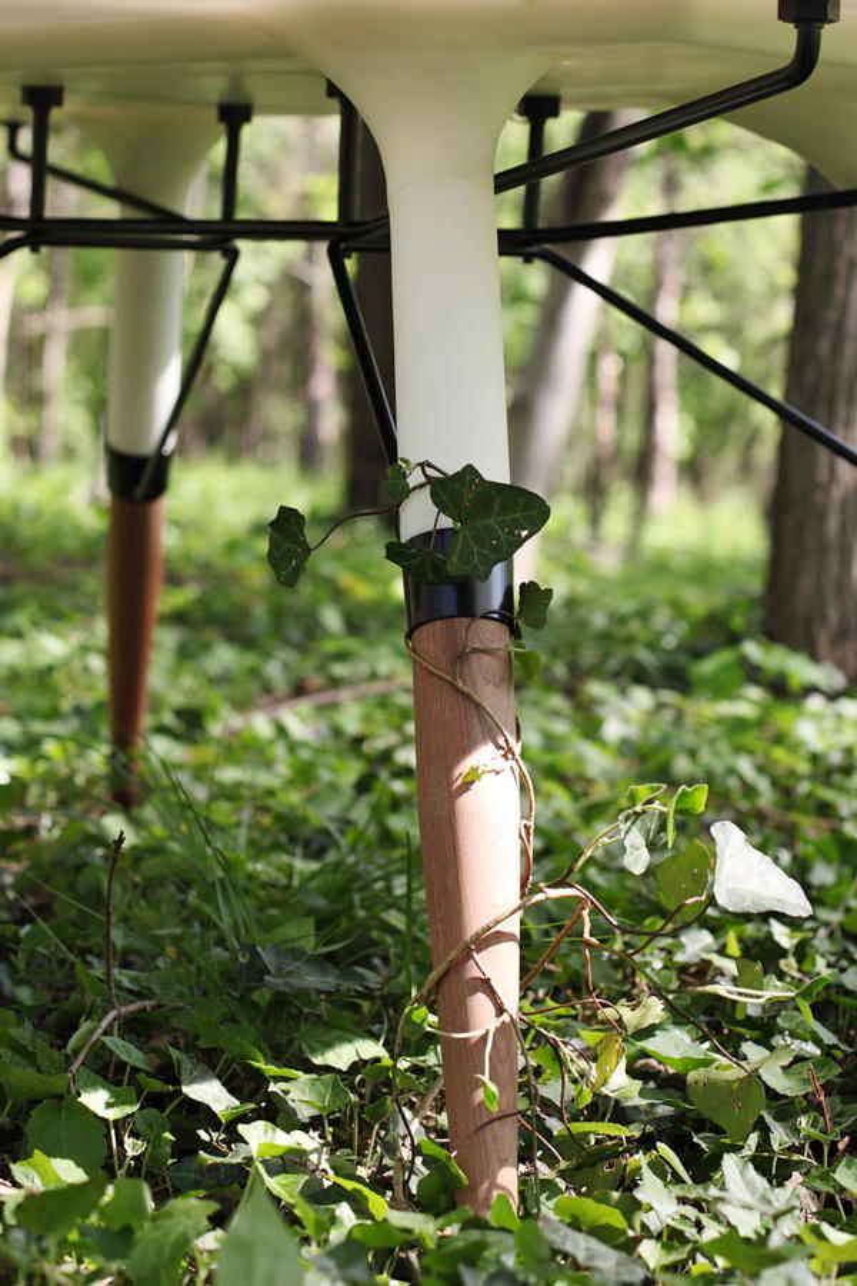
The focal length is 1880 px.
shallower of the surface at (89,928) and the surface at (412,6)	The surface at (412,6).
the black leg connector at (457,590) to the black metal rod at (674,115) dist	20.2 cm.
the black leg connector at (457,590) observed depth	69.8 cm.
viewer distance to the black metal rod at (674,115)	71.9 cm.
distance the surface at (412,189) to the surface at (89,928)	39.8 cm.
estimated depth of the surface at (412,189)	70.6 cm.
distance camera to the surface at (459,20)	68.6 cm.
